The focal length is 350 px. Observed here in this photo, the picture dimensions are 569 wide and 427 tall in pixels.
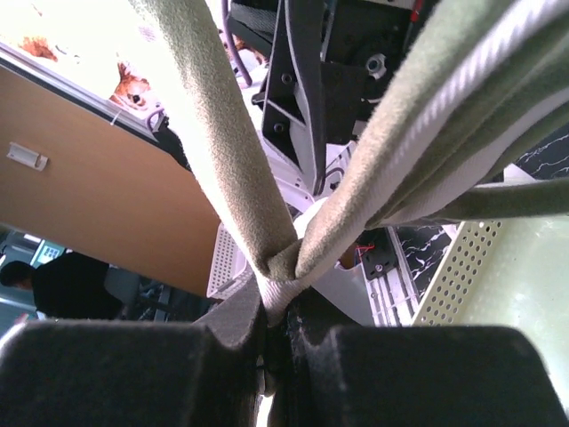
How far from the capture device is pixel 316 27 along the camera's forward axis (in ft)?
0.582

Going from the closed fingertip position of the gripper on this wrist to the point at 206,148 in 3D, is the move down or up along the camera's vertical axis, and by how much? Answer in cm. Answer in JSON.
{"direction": "up", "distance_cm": 3.5}

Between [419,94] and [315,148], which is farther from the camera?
[315,148]

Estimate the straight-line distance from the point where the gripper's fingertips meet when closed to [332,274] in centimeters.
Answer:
63.1

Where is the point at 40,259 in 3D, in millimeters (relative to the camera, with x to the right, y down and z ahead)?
(-2176, 373, 3067)

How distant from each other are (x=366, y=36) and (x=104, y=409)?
0.765 feet

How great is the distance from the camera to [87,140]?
3.442ft

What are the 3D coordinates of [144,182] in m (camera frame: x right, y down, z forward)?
(-0.473, -0.116, 1.170)

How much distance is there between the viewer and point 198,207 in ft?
4.125

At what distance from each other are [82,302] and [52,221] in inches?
55.77

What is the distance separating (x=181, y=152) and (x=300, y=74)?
0.377 metres

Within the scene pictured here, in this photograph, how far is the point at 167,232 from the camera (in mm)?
1333

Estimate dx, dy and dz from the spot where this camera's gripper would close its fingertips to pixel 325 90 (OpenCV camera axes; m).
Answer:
(0.028, -0.099, 0.068)

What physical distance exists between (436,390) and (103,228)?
4.711 ft

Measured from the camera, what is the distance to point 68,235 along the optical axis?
1.294 m

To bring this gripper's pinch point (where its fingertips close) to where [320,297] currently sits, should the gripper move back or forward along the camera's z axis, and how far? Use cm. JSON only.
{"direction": "back", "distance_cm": 5.3}

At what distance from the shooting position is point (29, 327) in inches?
1.31

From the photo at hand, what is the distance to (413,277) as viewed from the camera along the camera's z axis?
23.04 inches

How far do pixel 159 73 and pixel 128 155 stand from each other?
3.715ft

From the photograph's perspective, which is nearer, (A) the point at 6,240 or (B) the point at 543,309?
(B) the point at 543,309

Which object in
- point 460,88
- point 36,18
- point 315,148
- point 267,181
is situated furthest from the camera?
point 36,18

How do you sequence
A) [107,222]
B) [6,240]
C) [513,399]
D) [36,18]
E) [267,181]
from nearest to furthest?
[513,399], [267,181], [36,18], [107,222], [6,240]

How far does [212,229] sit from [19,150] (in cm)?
65.1

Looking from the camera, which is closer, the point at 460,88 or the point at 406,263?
the point at 460,88

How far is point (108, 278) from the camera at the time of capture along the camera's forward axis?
251.7 centimetres

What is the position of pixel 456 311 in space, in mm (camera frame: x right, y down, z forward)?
(236, 130, 476)

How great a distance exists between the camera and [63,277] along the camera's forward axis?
96.03 inches
